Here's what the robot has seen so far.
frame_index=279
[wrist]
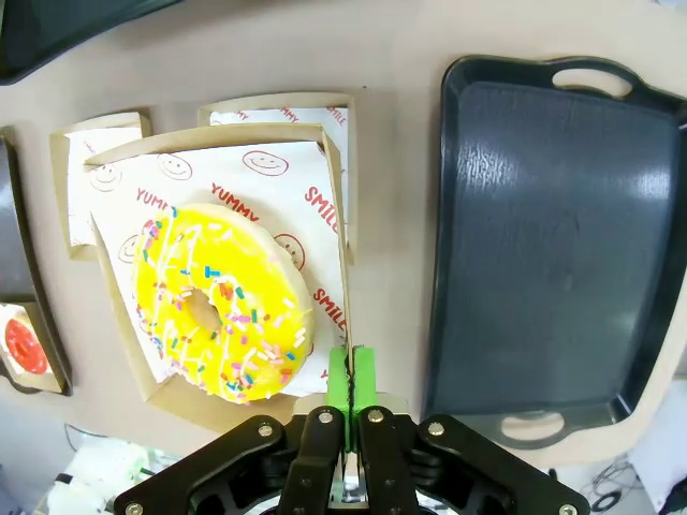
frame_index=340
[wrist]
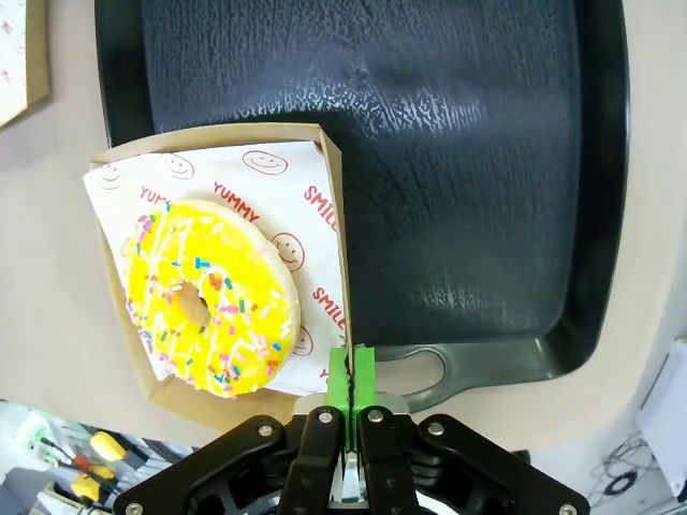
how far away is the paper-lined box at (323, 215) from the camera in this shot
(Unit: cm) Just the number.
14.1
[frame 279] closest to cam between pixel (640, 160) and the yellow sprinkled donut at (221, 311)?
yellow sprinkled donut at (221, 311)
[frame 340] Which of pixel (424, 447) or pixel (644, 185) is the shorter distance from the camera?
pixel (424, 447)
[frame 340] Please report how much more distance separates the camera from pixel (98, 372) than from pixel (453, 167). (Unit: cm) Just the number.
10.5
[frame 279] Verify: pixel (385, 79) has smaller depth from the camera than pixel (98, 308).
Yes
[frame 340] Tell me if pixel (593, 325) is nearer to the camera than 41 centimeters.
Yes
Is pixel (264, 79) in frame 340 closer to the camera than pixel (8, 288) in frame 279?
Yes
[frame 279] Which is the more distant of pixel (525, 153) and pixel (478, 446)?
pixel (525, 153)
